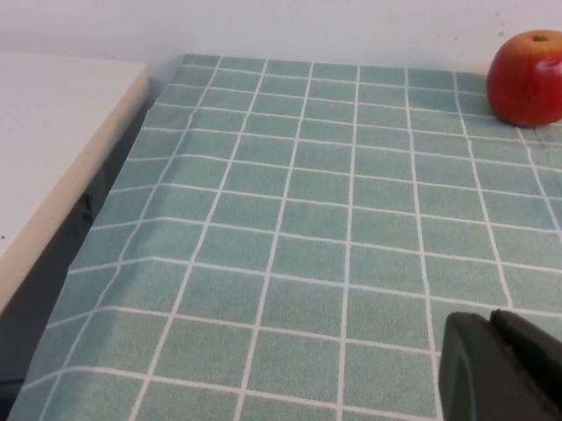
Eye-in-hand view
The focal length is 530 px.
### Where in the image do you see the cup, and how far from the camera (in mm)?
I don't see any cup in this image.

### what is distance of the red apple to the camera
480 mm

